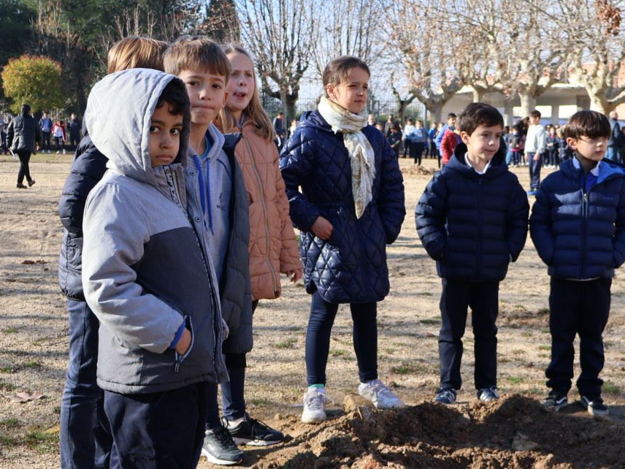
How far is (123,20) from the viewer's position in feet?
185

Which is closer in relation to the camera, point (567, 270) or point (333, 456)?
point (333, 456)

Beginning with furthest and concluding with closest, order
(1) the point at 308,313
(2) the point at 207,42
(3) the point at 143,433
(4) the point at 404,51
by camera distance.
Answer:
1. (4) the point at 404,51
2. (1) the point at 308,313
3. (2) the point at 207,42
4. (3) the point at 143,433

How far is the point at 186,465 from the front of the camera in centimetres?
291

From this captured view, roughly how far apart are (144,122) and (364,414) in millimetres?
2356

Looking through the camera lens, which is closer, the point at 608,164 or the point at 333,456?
the point at 333,456

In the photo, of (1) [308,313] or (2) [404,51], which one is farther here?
(2) [404,51]

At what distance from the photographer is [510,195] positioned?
554cm

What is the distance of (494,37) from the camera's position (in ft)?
105

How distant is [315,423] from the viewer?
16.8 ft

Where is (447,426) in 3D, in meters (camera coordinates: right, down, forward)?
(0.71, 1.00, 4.74)

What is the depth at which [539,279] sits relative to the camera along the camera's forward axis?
34.8 ft

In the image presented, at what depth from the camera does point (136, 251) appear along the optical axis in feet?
9.14

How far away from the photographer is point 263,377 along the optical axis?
6271mm

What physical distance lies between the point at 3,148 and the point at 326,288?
41.1 meters

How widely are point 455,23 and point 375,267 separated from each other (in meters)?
29.1

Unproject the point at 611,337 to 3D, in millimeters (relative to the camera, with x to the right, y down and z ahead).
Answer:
(2519, 870, 7608)

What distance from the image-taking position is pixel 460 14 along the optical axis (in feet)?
106

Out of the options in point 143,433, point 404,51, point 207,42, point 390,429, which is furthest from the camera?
point 404,51

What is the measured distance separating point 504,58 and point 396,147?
8263mm

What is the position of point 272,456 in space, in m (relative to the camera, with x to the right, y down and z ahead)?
(-0.20, 1.12, 4.63)

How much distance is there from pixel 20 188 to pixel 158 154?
20.0 m

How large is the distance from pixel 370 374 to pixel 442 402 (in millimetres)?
484
